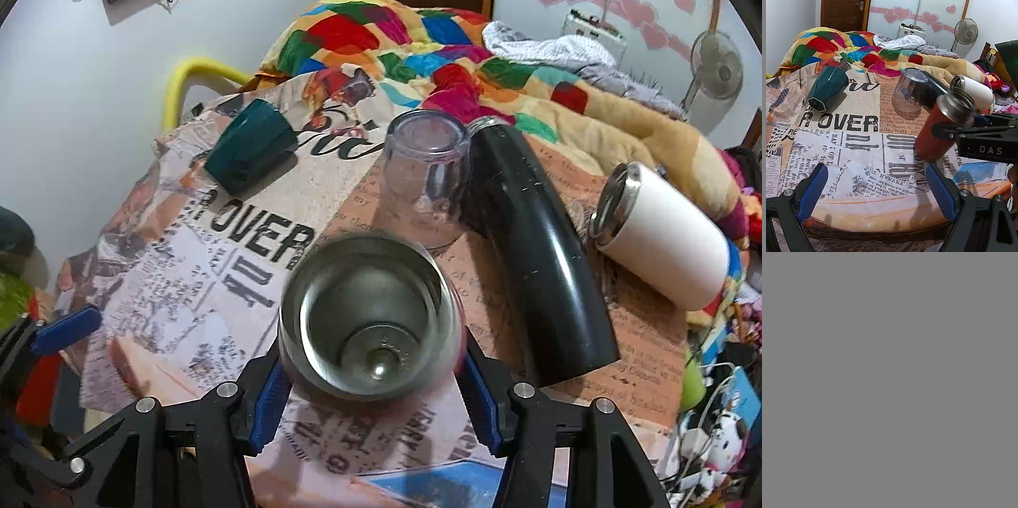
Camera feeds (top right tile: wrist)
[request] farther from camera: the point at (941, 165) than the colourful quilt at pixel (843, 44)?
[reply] Nope.
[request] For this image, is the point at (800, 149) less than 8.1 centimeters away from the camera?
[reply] Nope.
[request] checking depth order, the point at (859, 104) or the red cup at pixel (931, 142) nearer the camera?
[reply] red cup at pixel (931, 142)
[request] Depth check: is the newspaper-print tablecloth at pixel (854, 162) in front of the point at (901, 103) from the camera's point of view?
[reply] Yep.
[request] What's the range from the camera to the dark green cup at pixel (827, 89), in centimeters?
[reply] 23.6
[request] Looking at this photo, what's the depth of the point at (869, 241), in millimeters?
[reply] 210
